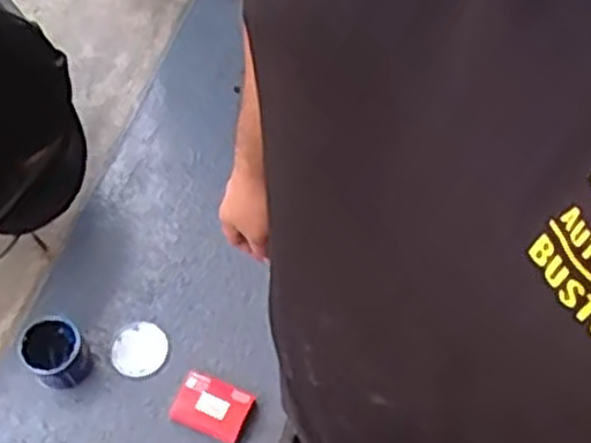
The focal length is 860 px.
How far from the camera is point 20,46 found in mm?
1405

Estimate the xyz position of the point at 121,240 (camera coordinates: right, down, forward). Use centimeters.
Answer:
(-33.0, 3.6, 162.8)

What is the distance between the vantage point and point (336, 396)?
40.7cm

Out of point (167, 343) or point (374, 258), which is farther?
point (167, 343)

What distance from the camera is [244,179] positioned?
72.9 centimetres

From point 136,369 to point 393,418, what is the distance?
1191 millimetres

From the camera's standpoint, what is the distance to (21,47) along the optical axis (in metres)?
1.406

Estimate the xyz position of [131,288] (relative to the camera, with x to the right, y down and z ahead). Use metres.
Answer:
(-0.303, 0.124, 1.577)

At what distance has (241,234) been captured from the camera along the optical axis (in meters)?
0.801

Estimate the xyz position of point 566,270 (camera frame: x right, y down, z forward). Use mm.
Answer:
(70, 13, 226)

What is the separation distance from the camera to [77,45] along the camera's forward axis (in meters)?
1.838

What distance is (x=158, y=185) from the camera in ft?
5.498

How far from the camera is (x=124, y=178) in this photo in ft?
5.578

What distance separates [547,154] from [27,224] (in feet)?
4.496

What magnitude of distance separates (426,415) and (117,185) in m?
1.414

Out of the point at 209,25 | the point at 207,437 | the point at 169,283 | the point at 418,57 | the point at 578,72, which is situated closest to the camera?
the point at 578,72

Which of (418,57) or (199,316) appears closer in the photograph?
(418,57)

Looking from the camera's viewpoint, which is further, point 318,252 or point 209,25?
point 209,25

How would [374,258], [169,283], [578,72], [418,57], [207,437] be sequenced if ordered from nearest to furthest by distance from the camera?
[578,72] → [418,57] → [374,258] → [207,437] → [169,283]

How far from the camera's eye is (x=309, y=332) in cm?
39.5

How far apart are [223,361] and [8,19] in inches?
26.57

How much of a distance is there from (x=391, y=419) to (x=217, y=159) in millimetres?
1379

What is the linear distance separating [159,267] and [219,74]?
449 millimetres
